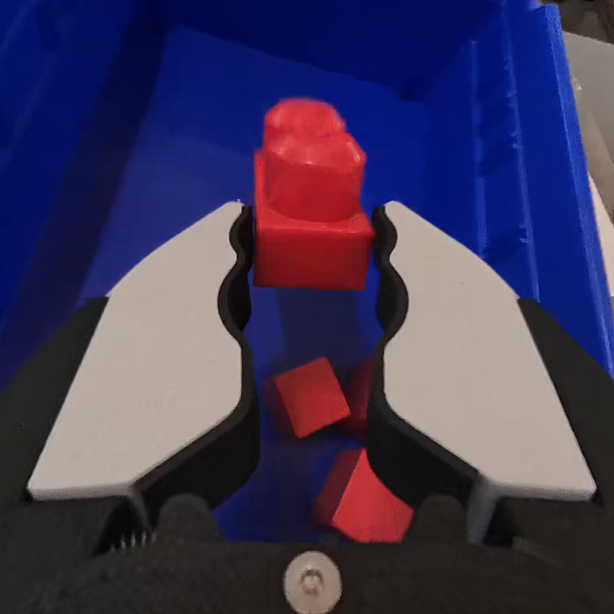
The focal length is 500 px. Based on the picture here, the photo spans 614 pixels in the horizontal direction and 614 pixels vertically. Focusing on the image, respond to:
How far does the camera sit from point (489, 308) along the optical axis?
0.091m

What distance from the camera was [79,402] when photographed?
0.076 meters

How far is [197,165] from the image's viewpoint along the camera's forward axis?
0.246 metres

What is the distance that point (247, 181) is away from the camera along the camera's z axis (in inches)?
9.88

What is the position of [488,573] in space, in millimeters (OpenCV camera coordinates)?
(19, 26, 55)

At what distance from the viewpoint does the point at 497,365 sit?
8.1 centimetres

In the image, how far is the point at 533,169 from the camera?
0.648ft

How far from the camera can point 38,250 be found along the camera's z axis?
21.2 centimetres

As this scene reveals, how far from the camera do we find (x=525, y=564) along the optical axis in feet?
0.183

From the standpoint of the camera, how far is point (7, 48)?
0.505 feet
